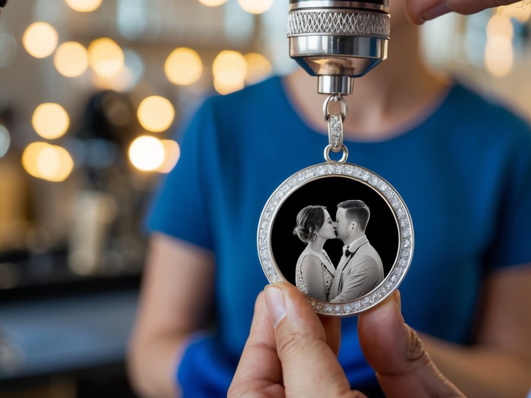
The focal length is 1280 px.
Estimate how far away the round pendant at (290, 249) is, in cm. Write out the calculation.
Edges: (257, 239), (414, 239)
Real span ≈ 4.3 cm
Span in the image = 414 − 257 = 157 px
Distance = focal length × real span ÷ span in the image = 1280 × 4.3 ÷ 157 = 35.1 cm
